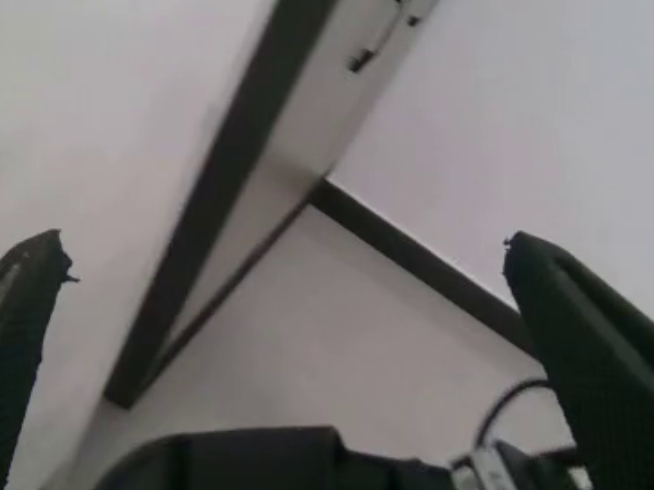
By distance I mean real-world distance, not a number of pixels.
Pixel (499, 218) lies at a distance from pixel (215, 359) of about 2 ft.
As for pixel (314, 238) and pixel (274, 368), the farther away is pixel (314, 238).
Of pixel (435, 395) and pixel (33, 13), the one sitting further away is pixel (435, 395).
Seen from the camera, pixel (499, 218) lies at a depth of 4 ft.
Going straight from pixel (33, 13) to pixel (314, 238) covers 4 ft.
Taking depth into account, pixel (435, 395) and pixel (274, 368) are 1 ft apart.
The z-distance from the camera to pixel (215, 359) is 4 ft.
